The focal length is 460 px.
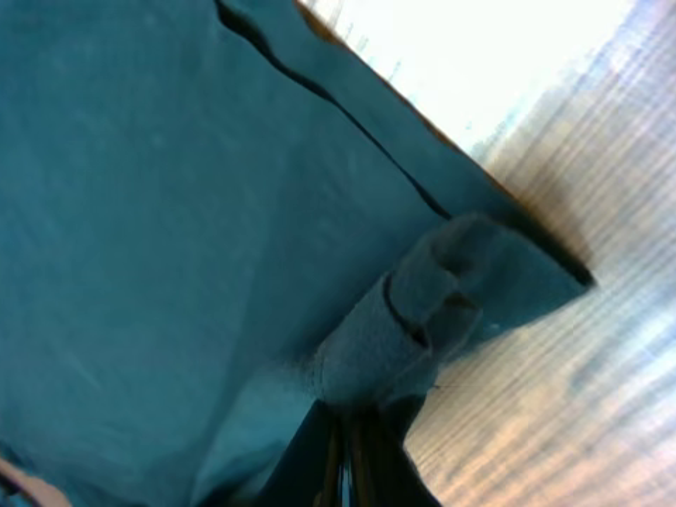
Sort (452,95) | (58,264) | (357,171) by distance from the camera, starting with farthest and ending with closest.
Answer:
(58,264) → (357,171) → (452,95)

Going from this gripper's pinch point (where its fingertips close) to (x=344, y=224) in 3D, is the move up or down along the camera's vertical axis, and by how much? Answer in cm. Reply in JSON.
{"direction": "up", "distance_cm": 4.5}

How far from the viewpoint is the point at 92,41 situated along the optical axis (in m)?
0.18

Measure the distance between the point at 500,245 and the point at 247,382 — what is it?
0.15m

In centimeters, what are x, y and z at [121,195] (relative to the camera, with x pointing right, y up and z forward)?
(-9.9, 2.7, 21.0)

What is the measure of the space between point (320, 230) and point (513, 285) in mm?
68

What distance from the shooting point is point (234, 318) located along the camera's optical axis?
212 mm

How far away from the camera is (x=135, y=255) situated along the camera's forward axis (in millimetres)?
226

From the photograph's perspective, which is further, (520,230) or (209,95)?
(209,95)

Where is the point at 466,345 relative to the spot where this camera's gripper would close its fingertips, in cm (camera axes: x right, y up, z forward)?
(4.4, 0.2, 6.5)

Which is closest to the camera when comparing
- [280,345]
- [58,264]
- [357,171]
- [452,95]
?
[452,95]

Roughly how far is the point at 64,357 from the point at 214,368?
0.506ft

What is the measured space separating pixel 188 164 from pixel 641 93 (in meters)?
0.15

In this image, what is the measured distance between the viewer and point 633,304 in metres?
0.13

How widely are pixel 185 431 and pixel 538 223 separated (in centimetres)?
24.9

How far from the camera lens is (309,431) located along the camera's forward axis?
7.4 cm

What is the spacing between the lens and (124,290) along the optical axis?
0.808 ft

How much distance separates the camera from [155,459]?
1.067 feet

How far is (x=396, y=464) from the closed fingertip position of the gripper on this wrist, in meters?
0.03

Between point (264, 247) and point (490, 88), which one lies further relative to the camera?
point (264, 247)

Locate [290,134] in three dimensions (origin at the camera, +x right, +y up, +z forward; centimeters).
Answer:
(-1.6, 4.0, 15.3)

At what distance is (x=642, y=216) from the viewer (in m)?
0.12

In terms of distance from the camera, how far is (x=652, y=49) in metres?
0.10

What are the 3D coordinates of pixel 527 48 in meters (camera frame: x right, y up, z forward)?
(0.048, 0.051, 0.113)

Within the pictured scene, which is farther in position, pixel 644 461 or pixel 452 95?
pixel 644 461

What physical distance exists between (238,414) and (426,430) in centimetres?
10.5

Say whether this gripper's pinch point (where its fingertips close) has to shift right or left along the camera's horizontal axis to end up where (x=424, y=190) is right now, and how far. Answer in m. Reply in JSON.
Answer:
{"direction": "right", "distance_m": 0.026}
